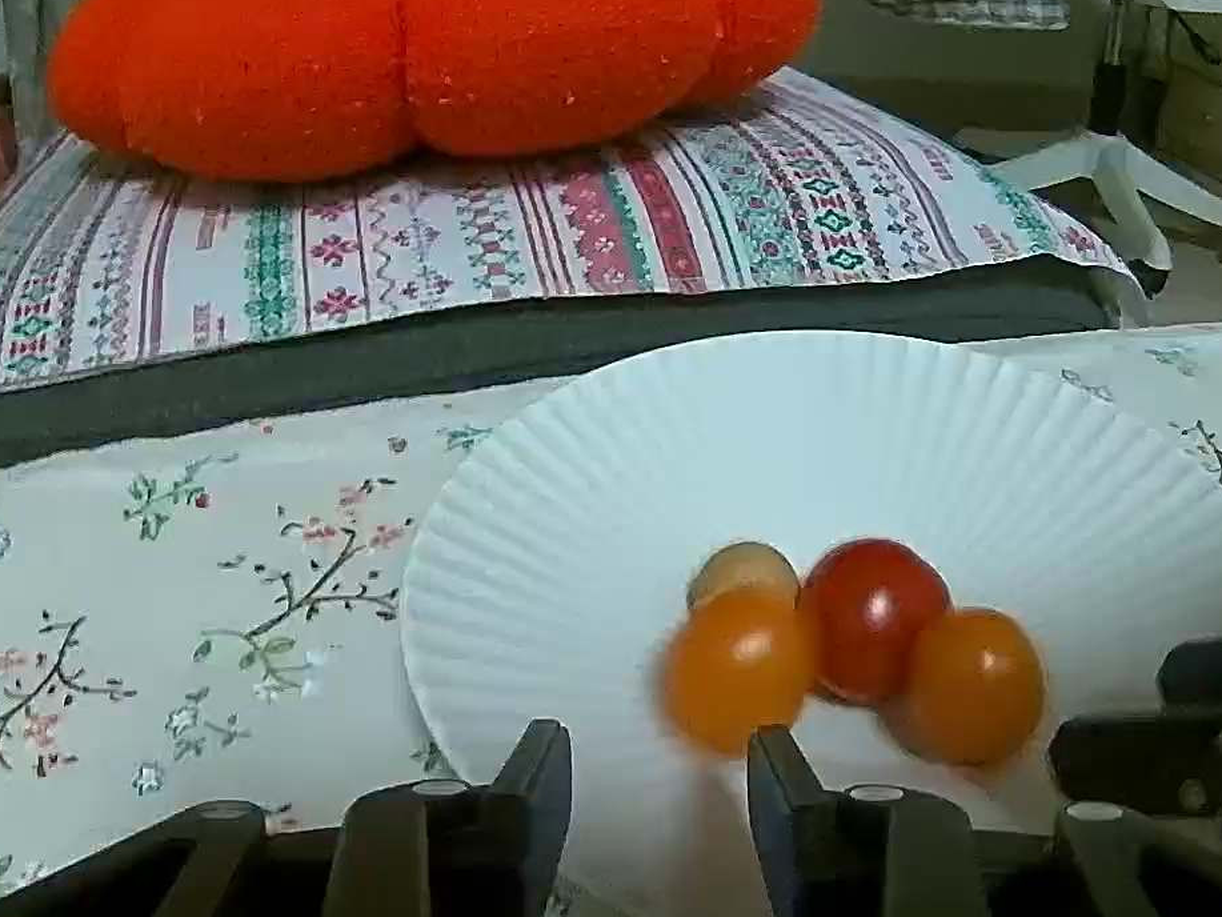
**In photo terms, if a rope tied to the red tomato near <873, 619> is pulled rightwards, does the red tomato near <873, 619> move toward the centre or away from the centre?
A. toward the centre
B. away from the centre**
B.

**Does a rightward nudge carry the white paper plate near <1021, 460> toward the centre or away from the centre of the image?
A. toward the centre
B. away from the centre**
B.

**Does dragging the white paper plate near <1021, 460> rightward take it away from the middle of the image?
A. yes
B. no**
A.

